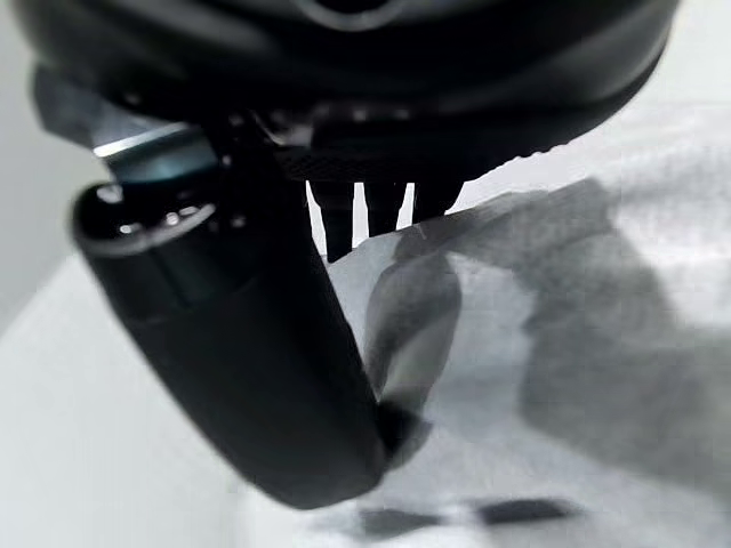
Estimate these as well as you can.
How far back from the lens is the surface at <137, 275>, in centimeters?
about 4.8 centimeters
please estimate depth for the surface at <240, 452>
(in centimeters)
about 7.1 centimeters
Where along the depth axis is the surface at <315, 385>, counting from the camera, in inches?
about 2.6 inches
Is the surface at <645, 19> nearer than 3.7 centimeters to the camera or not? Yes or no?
no
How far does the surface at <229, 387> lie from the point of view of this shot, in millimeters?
about 60 millimeters
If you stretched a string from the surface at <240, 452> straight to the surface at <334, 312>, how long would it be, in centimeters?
about 3.6 centimeters
